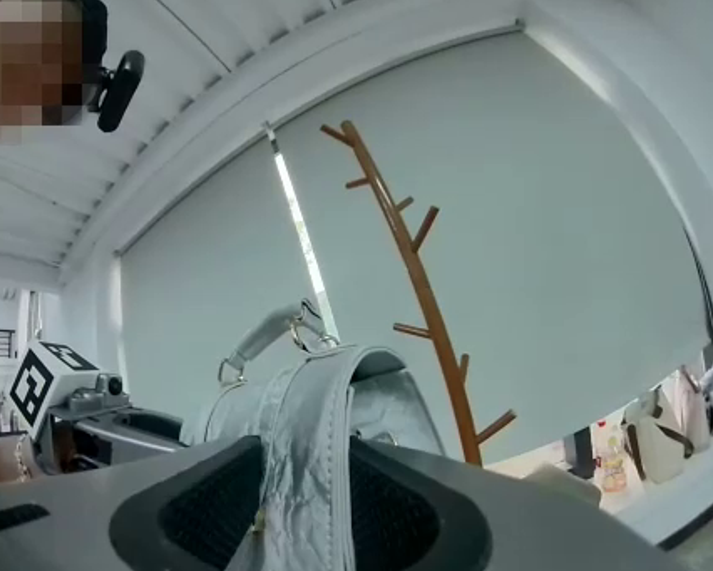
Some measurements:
Between the surface at column 315, row 282 and the surface at column 102, row 188, the nearer to the camera turns out to be the surface at column 315, row 282.
Measured from the camera, the farther of the surface at column 133, row 166 and the surface at column 409, row 188 is the surface at column 133, row 166.
The photo places the surface at column 347, row 96 at a depth of 51.5 inches.
